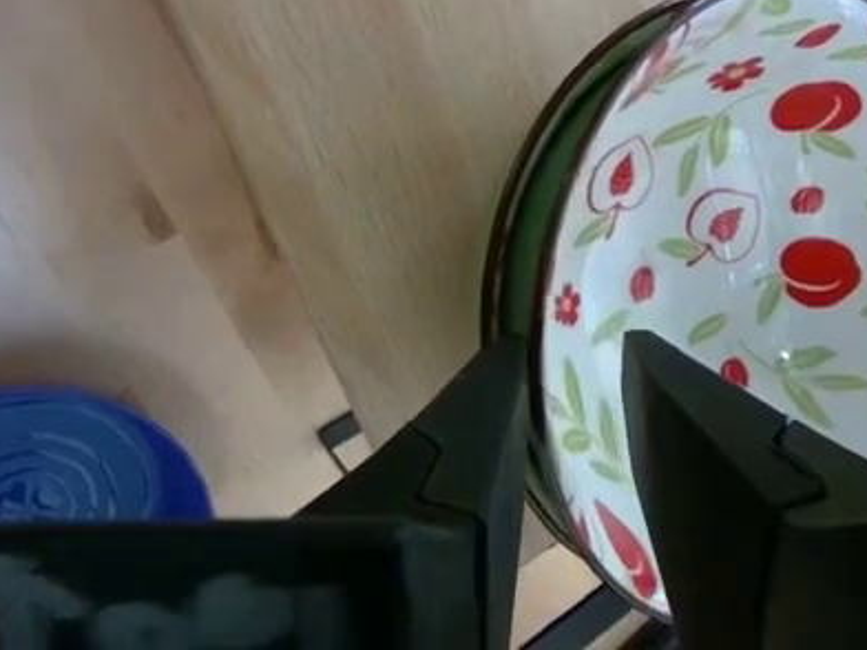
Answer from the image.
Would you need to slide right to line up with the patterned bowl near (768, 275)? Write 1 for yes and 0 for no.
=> 1
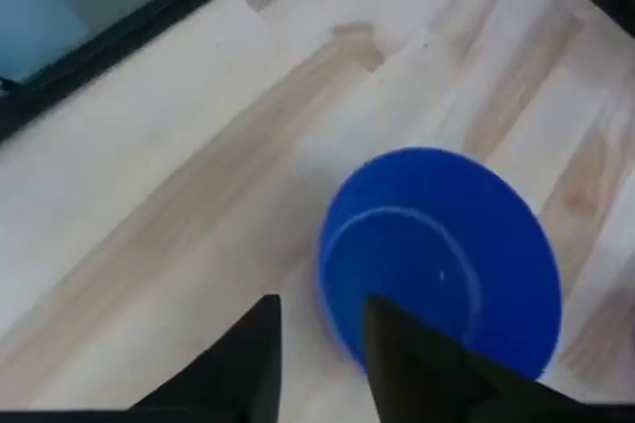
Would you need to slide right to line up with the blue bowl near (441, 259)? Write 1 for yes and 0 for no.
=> 1
